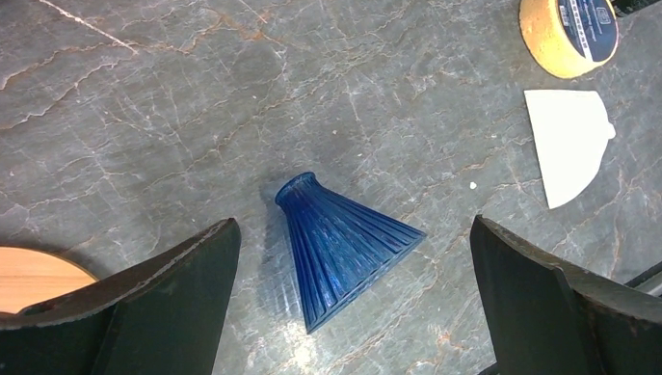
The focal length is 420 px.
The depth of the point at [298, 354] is 0.28 metres.
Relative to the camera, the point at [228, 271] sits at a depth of 0.14 metres.
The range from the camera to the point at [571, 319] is 0.08 metres.
